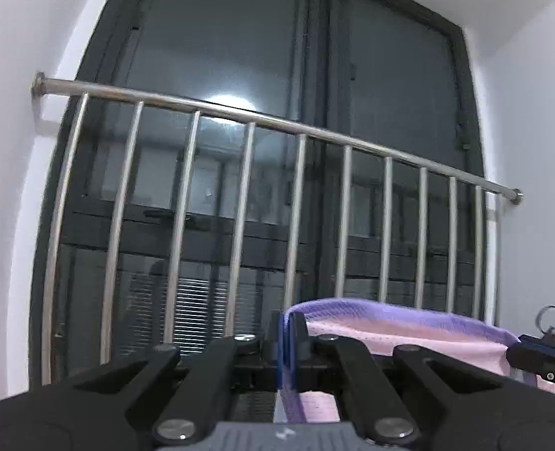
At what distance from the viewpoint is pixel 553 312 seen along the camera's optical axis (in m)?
0.894

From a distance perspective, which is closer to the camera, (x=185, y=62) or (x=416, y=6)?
(x=185, y=62)

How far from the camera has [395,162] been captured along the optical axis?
1.064 m

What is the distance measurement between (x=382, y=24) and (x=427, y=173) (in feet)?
2.287

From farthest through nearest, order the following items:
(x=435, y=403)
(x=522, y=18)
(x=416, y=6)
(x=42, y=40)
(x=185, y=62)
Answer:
(x=416, y=6), (x=522, y=18), (x=185, y=62), (x=42, y=40), (x=435, y=403)

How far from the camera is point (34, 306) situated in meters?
0.713

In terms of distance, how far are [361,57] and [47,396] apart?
1.345 m

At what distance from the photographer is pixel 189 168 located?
788 millimetres

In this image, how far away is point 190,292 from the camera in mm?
814

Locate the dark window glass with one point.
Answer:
(233, 48)

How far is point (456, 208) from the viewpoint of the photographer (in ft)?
3.765

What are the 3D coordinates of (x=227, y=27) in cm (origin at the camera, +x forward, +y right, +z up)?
(105.1, -16.0, 62.7)

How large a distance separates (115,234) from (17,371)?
1.435 feet

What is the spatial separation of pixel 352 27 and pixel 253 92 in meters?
0.524

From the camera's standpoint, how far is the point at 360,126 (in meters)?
1.129

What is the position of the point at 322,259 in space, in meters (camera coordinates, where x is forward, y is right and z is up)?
(0.940, 0.115, -0.086)

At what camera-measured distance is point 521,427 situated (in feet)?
0.162

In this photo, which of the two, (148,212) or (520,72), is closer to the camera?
(148,212)
